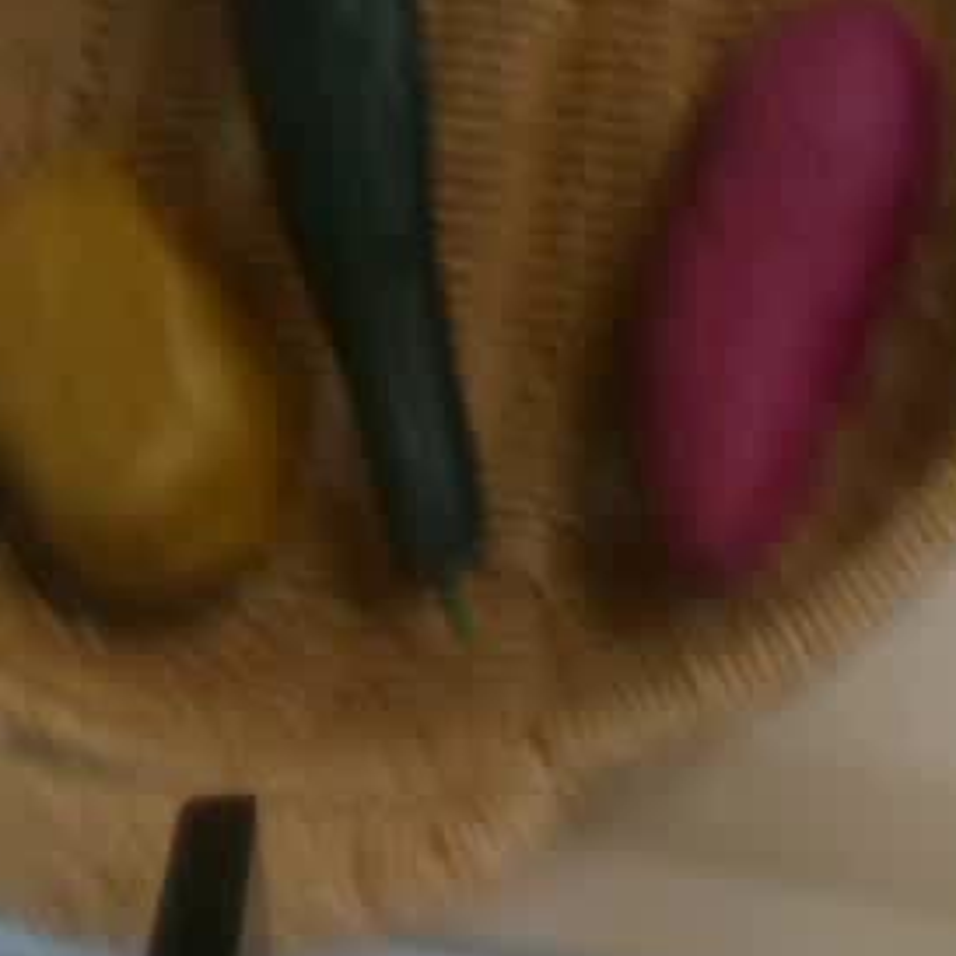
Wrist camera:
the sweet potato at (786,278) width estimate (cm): 4.0
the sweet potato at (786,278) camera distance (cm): 36.1
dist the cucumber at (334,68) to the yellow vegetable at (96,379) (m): 0.069
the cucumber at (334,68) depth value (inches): 14.2
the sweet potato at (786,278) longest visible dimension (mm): 105
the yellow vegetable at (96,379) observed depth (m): 0.375
